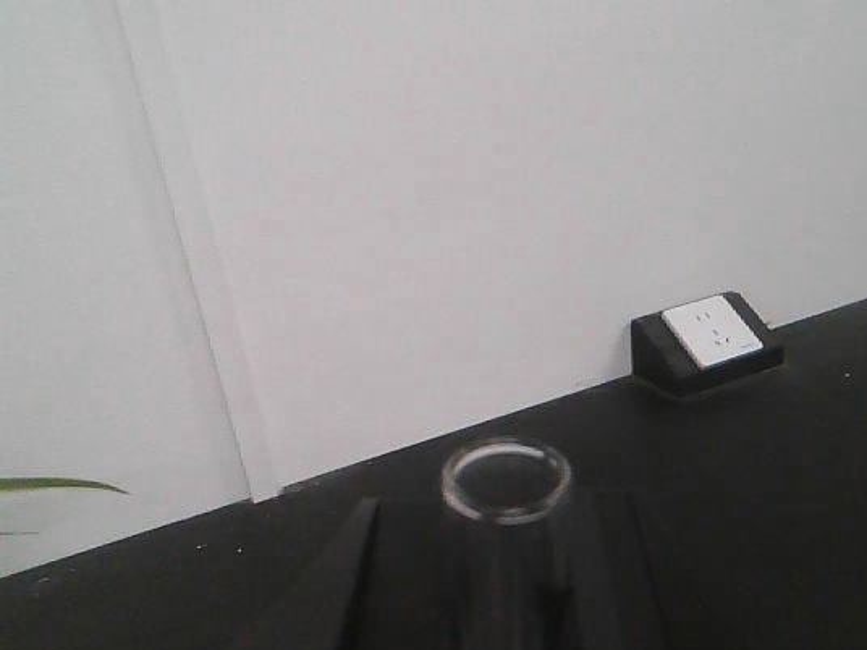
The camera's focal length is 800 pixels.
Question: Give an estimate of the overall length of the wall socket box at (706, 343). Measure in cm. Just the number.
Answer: 15.9

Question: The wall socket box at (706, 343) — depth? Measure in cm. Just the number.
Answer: 90.2

